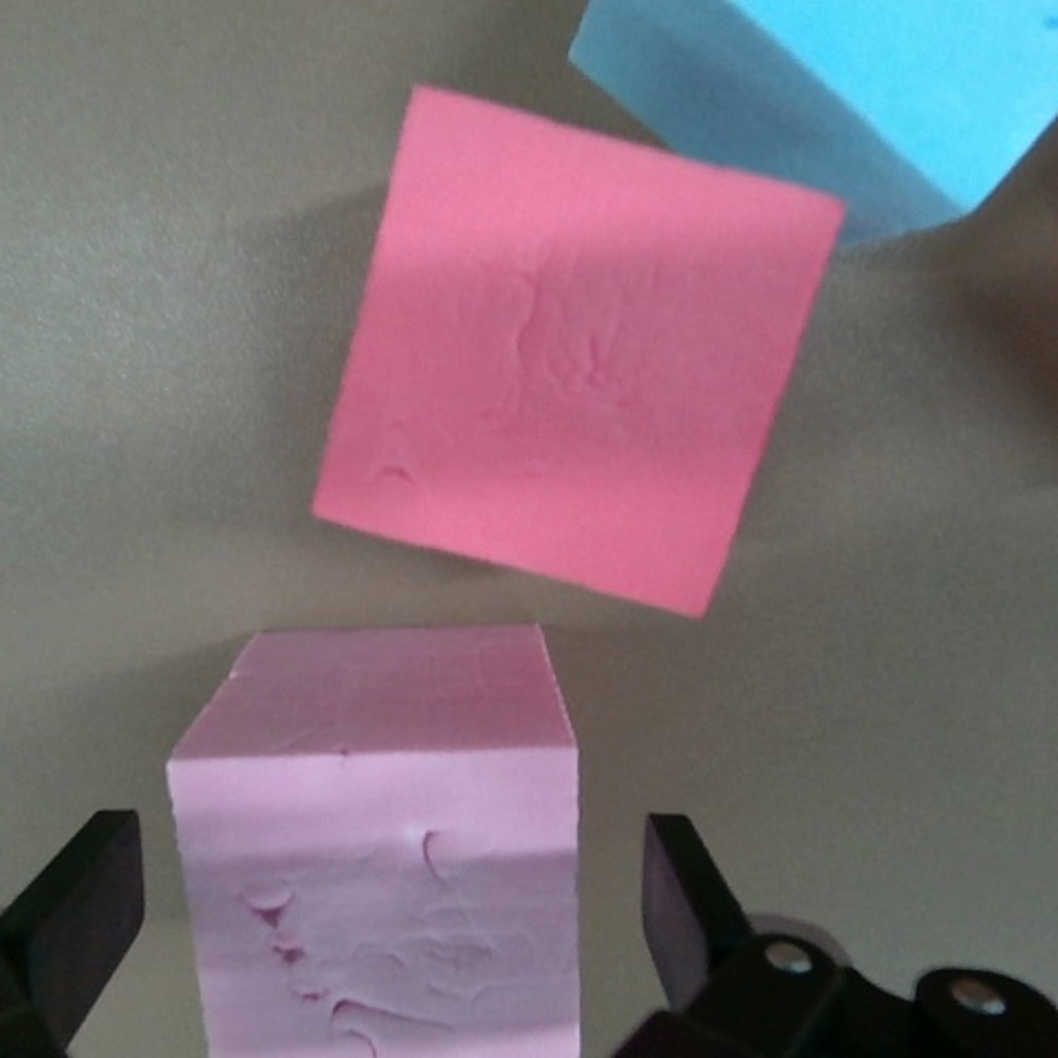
Does the deeper pink foam cube at (578, 375) fit in 3.8 cm of space side to side?
no
I'd like to know the distance between the pale pink foam cube at (378, 873) and the deeper pink foam cube at (578, 375).
8.3 cm
